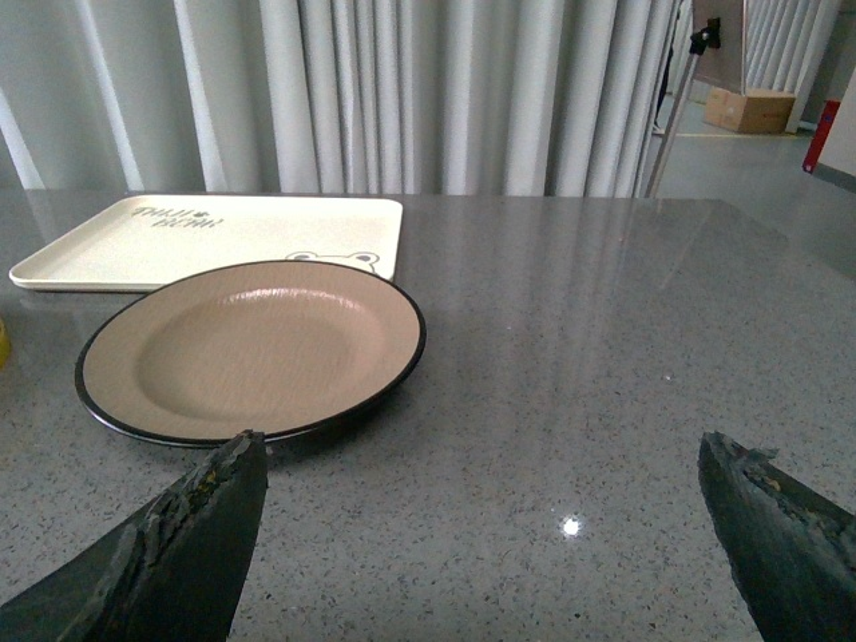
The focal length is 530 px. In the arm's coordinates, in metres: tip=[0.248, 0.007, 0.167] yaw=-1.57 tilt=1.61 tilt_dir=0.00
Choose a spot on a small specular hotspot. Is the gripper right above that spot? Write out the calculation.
Small specular hotspot: pixel (573, 526)
Where the gripper would land: below the picture
Error right in the picture ≈ 0.068 m
Error up in the picture ≈ 0.126 m
Picture right, in the arm's axes = (cos(yaw), sin(yaw)) = (cos(-1.57), sin(-1.57)) = (0.001, -1.000)
Picture up, in the arm's axes = (-sin(yaw), cos(yaw)) = (1.000, 0.001)
Move = error right × picture right + error up × picture up = 0.068 × (0.001, -1.000) + 0.126 × (1.000, 0.001) = (0.126, -0.068) m
Goal = tip + move = (0.248, 0.007) + (0.126, -0.068) = (0.374, -0.061) m
Length of the move = √(0.126² + (-0.068)²) = 0.143 m
Lined up (within 0.02 m)? 0.143 ≥ 0.02, so no
